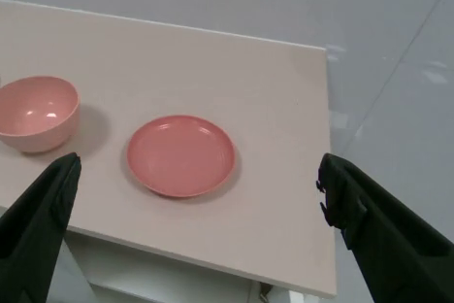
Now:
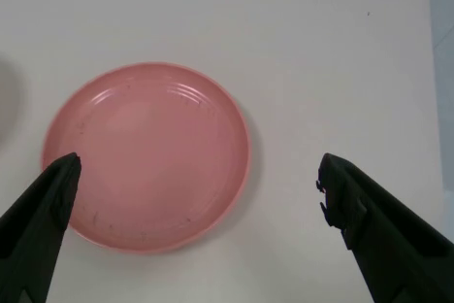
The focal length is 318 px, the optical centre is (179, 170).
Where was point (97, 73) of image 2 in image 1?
[154, 120]
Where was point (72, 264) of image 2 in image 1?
[142, 206]
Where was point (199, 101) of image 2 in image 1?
[211, 136]
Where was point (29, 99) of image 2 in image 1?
[116, 129]
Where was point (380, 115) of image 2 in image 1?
[304, 150]
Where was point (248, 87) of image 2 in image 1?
[237, 133]
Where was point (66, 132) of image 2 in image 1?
[140, 145]
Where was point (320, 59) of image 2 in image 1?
[275, 123]
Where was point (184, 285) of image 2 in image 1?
[203, 217]
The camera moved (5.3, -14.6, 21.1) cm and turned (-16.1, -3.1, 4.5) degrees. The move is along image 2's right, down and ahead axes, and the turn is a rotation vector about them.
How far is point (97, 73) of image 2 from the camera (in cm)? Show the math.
Match in image 1: (154, 120)
Lens distortion: small
Corrected for the turn = (154, 120) rotated by (16.1, 3.1, -4.5) degrees = (162, 24)
Shift in x = 162 - 97 = 65 px
Pixels from centre = 162 - 179 = -17 px
Depth = (focal length * move right - pixels from centre * move ahead) / shift = (318 * 5.3 - (-17) * 21.1) / 65 = (1685.4 - (-358.7)) / 65 = 2044.1 / 65 = 31.4 cm
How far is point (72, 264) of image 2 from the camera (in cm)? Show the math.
Match in image 1: (142, 206)
Lens distortion: small
Corrected for the turn = (142, 206) rotated by (16.1, 3.1, -4.5) degrees = (159, 118)
Shift in y = 118 - 264 = -146 px
Pixels from centre = 118 - 170 = -52 px
Depth = (focal length * move down - pixels from centre * move ahead) / shift = (318 * (-14.6) - (-52) * 21.1) / (-146) = (-4642.8 - (-1097.2)) / (-146) = -3545.6 / (-146) = 24.3 cm
